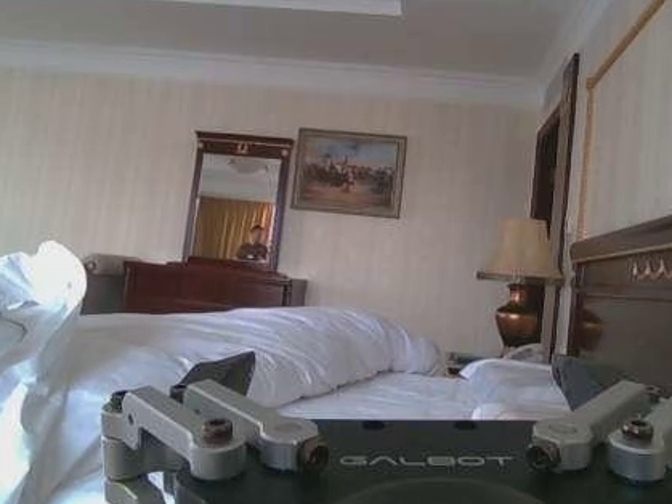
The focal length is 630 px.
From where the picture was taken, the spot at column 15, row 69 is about 4.87 m away.
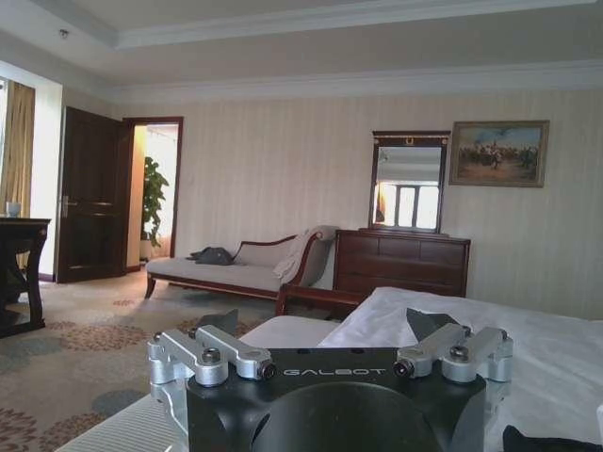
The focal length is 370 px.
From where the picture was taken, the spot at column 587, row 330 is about 1.31 m away.
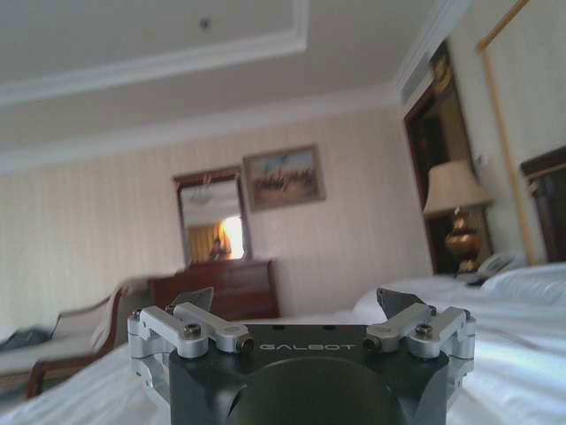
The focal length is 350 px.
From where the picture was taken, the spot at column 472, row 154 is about 2.33 m away.
